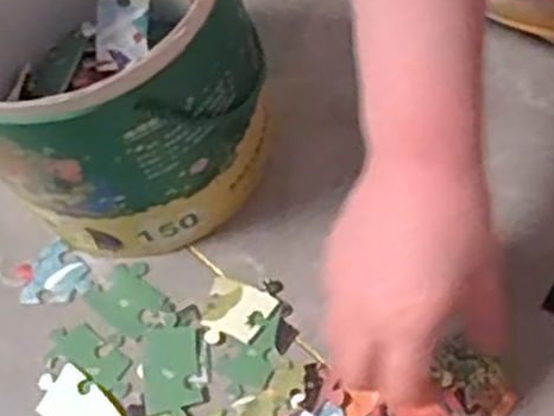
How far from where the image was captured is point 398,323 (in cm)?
38.8

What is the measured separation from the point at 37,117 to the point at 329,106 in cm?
24.7

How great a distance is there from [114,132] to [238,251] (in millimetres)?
154

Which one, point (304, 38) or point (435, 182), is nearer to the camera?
point (435, 182)

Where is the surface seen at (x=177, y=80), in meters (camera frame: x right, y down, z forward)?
(-0.048, -0.062, 0.413)

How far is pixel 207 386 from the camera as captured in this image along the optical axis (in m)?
0.51

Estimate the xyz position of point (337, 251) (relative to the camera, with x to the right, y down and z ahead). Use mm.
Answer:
(29, 21, 412)

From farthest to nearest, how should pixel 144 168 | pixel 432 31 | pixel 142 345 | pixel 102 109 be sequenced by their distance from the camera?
pixel 142 345 > pixel 144 168 > pixel 102 109 > pixel 432 31

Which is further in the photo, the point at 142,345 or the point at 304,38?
the point at 304,38

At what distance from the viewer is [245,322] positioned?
521 mm

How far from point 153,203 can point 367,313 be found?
0.513ft

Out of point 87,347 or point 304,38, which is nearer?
point 87,347

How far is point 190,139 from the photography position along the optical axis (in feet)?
1.50

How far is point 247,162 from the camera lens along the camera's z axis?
0.54m

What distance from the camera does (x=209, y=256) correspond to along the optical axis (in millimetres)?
543

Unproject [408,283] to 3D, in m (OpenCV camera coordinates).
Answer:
(0.060, 0.035, 0.384)

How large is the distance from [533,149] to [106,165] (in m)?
0.28

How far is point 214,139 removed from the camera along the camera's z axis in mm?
474

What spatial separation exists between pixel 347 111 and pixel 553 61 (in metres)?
0.15

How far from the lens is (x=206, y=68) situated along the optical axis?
427 millimetres

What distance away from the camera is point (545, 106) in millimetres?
558

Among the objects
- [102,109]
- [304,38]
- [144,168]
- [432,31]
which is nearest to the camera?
[432,31]

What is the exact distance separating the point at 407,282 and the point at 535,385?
154 millimetres
